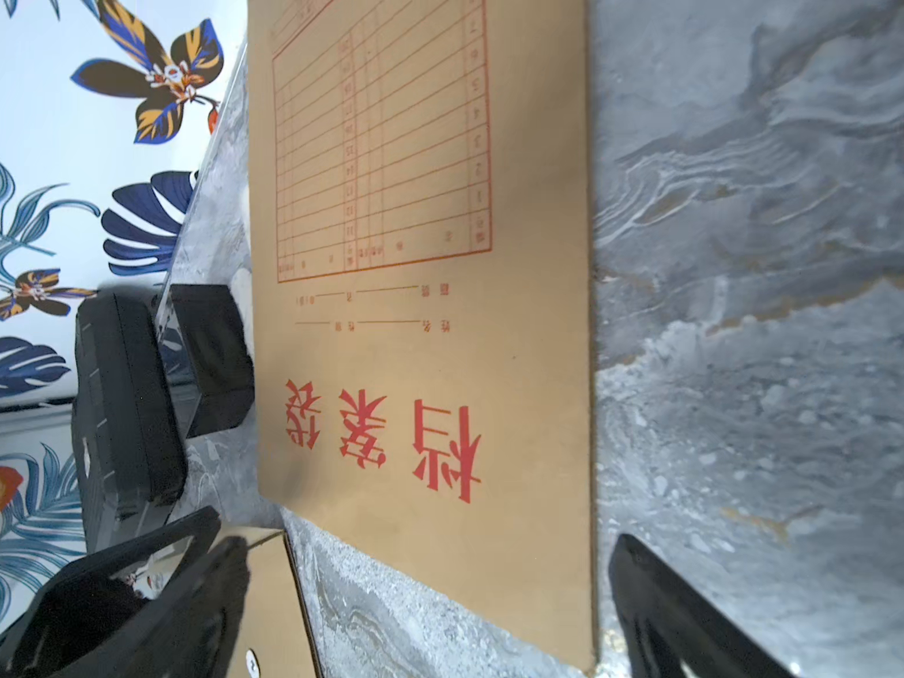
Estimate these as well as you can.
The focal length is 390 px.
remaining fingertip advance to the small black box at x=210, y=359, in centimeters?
roughly 20.0cm

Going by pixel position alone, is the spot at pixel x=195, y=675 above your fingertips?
no

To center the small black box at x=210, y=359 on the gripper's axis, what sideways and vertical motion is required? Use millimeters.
left: 176mm / down: 61mm

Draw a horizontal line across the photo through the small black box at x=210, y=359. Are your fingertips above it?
no

